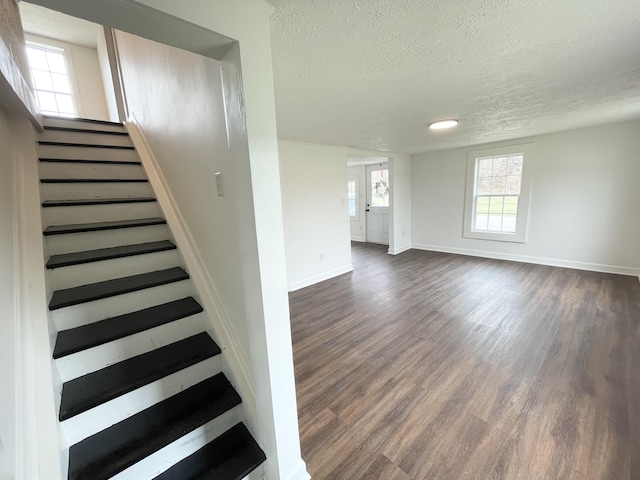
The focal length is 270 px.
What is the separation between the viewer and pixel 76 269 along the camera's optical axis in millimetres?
1591

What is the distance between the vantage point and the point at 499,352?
2305mm

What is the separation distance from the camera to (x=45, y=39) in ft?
13.7

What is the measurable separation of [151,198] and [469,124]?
3458mm

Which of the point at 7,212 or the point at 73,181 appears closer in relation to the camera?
the point at 7,212

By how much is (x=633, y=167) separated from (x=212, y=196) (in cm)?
531

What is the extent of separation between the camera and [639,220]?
12.1 ft

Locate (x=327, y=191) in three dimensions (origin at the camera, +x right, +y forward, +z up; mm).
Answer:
(117, 4270, 757)

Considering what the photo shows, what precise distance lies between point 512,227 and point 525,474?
14.8 feet

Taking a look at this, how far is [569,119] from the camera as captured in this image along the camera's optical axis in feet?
10.8

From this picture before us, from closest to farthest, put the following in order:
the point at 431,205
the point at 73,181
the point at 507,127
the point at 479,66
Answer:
1. the point at 479,66
2. the point at 73,181
3. the point at 507,127
4. the point at 431,205

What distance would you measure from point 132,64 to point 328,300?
333cm

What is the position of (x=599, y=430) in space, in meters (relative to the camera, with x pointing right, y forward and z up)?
(1.59, 1.56, -1.09)

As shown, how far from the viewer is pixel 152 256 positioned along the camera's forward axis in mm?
1827

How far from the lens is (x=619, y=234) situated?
3861mm

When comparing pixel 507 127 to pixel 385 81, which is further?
pixel 507 127

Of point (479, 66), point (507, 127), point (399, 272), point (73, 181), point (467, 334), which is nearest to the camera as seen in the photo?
point (479, 66)

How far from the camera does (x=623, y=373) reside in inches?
78.7

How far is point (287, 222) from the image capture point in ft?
12.3

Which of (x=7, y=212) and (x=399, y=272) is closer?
(x=7, y=212)

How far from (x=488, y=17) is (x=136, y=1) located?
1.34 meters

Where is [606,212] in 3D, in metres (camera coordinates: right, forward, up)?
(4.11, 3.92, 0.39)

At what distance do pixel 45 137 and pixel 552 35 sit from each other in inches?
139
